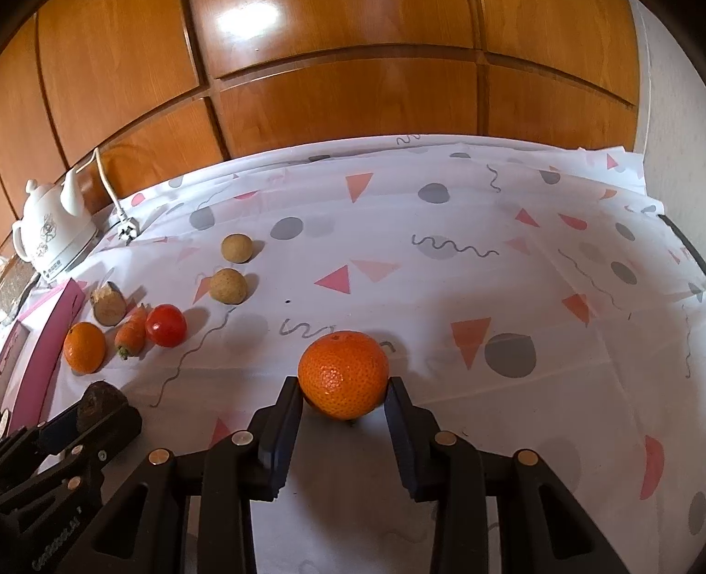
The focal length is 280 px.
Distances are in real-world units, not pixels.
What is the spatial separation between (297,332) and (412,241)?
11.3 centimetres

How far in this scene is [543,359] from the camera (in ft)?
0.411

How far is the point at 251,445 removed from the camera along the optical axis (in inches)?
2.79

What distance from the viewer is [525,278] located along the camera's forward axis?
0.567 ft

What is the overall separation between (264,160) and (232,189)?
7.0cm

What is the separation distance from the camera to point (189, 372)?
14.4 centimetres

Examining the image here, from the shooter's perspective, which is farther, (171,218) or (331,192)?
(171,218)

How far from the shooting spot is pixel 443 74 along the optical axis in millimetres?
299

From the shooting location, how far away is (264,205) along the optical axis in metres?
0.259

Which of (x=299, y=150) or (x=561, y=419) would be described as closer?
(x=561, y=419)

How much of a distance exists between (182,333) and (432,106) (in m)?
0.404

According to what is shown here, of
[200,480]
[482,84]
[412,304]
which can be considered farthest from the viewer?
[482,84]

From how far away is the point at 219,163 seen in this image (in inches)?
15.14

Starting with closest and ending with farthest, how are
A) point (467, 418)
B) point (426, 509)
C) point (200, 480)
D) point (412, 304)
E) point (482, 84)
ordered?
point (200, 480)
point (426, 509)
point (467, 418)
point (412, 304)
point (482, 84)

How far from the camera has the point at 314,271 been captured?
0.667ft

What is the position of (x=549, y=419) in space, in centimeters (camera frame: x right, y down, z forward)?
(9.5, 6.1, 10.1)

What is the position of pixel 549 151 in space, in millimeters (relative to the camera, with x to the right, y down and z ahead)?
(302, -215, 324)

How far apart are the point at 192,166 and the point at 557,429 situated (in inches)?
20.83

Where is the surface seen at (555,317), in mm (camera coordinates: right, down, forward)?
(128, 16, 144)

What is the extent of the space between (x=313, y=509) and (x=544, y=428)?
110mm

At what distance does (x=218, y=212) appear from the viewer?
0.855 ft

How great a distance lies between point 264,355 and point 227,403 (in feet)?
0.115
